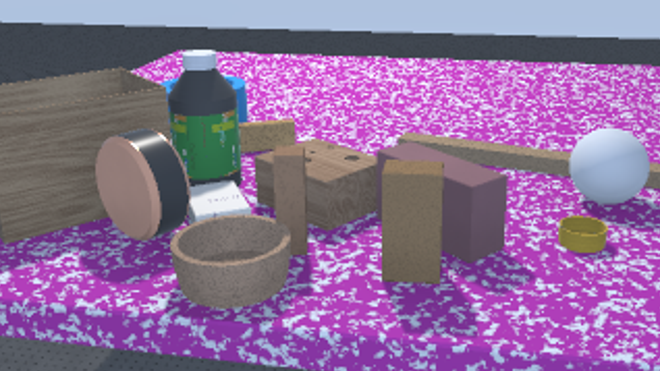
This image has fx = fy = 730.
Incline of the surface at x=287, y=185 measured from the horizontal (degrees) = 90
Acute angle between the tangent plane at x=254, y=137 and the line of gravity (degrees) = 0
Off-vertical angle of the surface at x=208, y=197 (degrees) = 90
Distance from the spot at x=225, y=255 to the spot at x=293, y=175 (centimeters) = 7.9
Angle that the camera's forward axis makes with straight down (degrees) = 69
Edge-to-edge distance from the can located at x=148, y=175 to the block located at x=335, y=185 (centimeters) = 8.2
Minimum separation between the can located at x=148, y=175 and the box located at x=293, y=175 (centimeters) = 6.8
